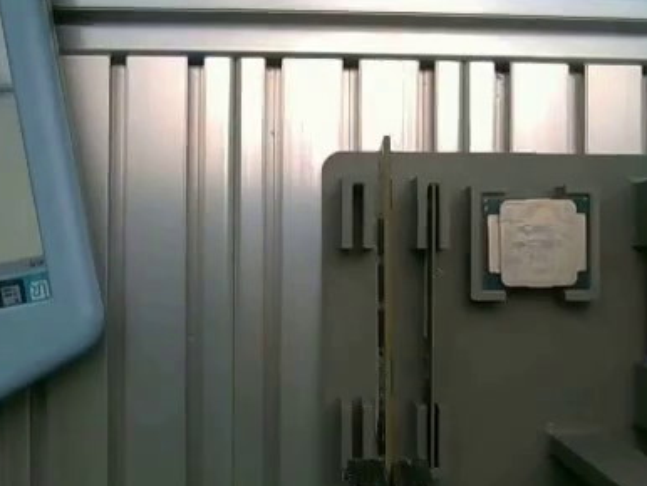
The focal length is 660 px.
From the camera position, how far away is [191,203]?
0.345m

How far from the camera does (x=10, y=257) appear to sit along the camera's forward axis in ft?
1.006

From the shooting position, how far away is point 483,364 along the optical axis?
33.1 cm

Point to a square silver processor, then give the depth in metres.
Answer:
(538,242), 0.320 metres

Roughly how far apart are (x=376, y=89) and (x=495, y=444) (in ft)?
0.631

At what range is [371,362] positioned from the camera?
330 mm

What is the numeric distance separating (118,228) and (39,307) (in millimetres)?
59

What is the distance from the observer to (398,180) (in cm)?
33.5

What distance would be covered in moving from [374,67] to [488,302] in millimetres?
135

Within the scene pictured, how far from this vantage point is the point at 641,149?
0.345 meters

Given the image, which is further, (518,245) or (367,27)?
(367,27)

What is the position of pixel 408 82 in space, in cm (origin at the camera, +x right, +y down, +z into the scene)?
(4.4, -8.3, 34.5)

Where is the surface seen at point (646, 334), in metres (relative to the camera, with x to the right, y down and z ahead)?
(0.166, 0.047, 0.332)

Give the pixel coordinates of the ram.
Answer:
[384,305]

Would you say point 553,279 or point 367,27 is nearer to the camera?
point 553,279

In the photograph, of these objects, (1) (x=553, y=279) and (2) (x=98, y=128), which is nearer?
(1) (x=553, y=279)

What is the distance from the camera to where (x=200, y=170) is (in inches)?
13.62

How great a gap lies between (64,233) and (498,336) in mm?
215

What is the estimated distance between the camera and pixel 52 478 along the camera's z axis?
0.335 metres
